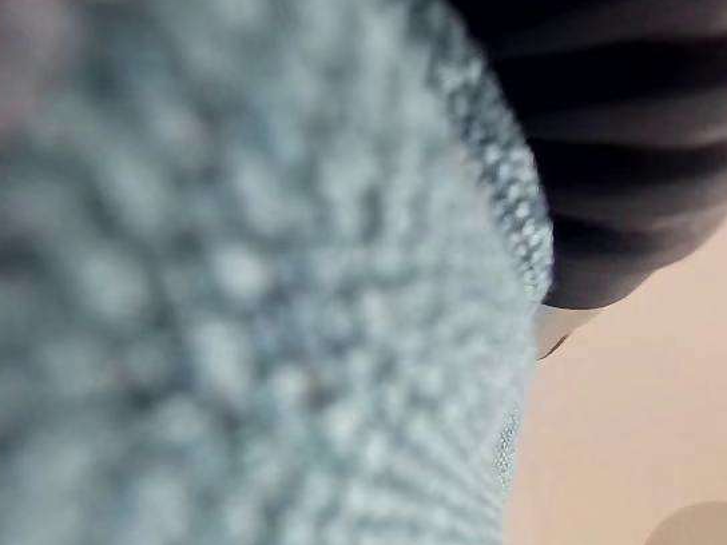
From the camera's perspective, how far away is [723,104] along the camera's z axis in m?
0.052

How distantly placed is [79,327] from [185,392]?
1.0 centimetres

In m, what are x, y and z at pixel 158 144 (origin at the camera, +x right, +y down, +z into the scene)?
(-0.019, -0.012, 0.037)

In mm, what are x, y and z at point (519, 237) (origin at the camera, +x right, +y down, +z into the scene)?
(24, -6, 64)

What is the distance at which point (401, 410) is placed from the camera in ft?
0.159

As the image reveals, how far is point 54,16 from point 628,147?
73 millimetres

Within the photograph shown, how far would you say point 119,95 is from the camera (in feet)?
0.119

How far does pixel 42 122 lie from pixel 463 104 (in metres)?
0.042

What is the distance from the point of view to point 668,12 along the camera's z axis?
0.152 ft

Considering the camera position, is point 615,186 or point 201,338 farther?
point 615,186

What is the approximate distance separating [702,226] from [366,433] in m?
0.073

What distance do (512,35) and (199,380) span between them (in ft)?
0.175

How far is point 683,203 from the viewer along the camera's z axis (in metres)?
0.062

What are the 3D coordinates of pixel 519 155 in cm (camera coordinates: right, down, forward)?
(2.4, -1.8, 6.2)

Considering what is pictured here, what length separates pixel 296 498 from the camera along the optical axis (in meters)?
0.038

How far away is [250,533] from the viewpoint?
1.39 inches

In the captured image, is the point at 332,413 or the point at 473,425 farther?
the point at 473,425

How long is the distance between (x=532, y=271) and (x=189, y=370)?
56 mm

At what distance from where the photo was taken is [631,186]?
0.213 feet

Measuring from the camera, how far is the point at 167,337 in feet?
0.119

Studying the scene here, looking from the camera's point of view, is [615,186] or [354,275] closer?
[354,275]
